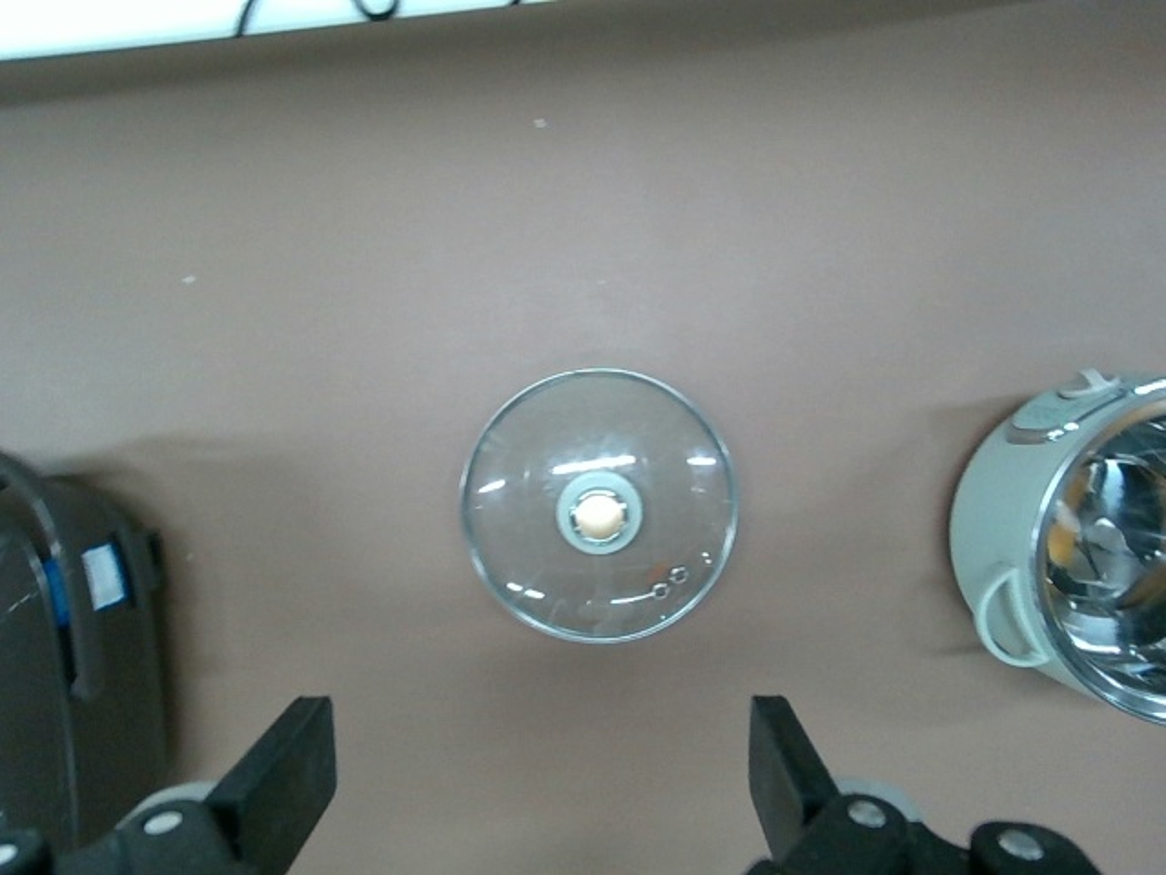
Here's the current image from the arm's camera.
* **the lid seen at (596, 483) width, estimated:** 23.7 centimeters
